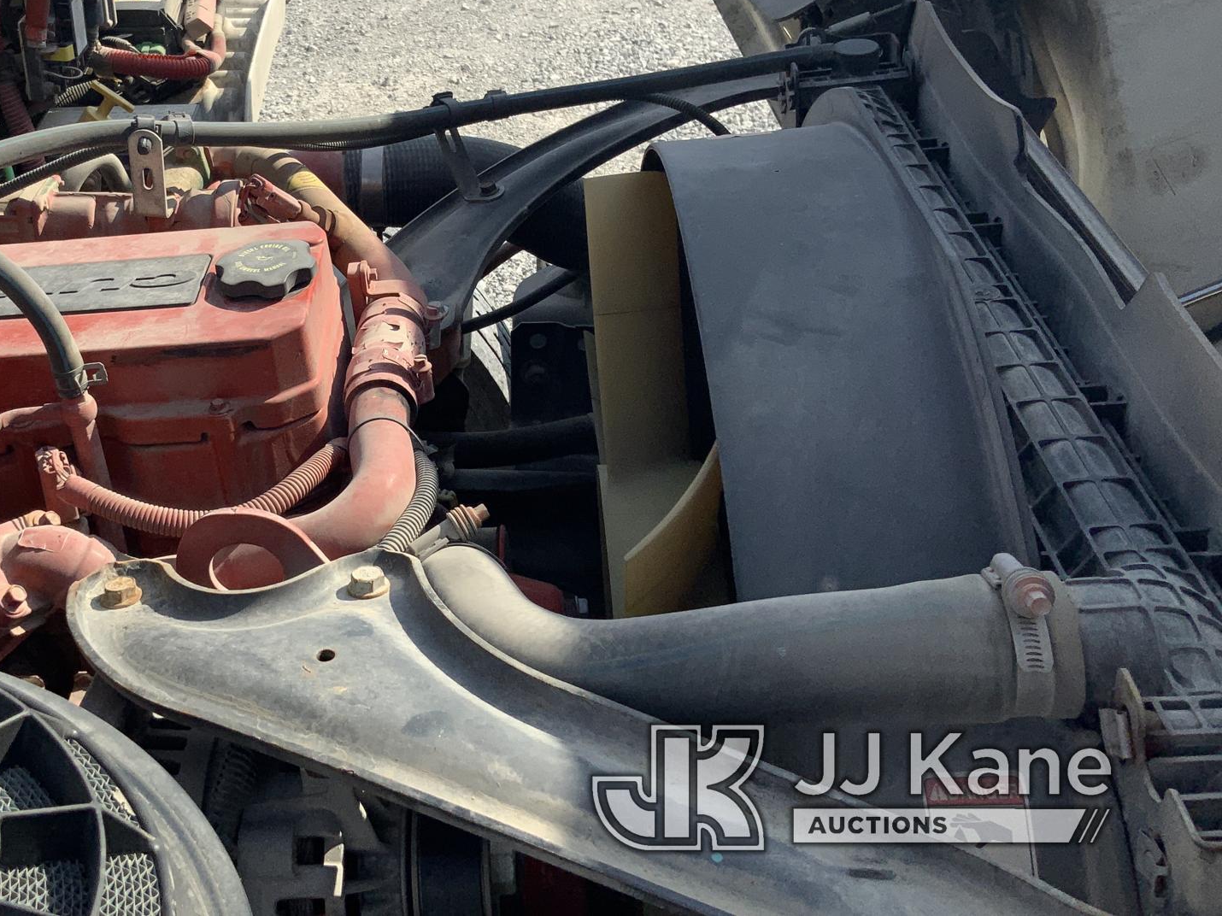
Compare the black rubber hose near x=272, y=137 with the coolant hose near x=783, y=653: which one is closer to the camera?
Answer: the coolant hose
What gripper opening do I need for the coolant hose near x=783, y=653 in m?
Answer: 0.08 m
